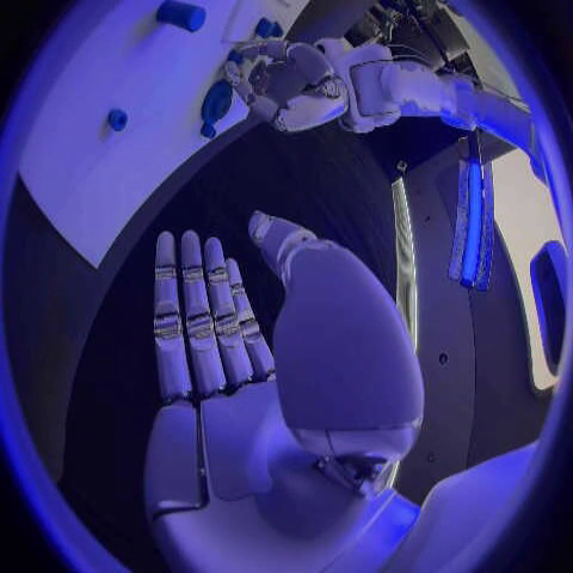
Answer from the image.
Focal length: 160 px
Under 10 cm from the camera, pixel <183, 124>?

Nope.

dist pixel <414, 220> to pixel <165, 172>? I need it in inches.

~103.5 in.

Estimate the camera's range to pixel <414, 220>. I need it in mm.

~1729 mm.

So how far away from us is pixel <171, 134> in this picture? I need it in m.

~0.143 m.

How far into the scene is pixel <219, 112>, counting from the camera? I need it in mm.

~178 mm.

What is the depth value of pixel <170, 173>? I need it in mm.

~195 mm.

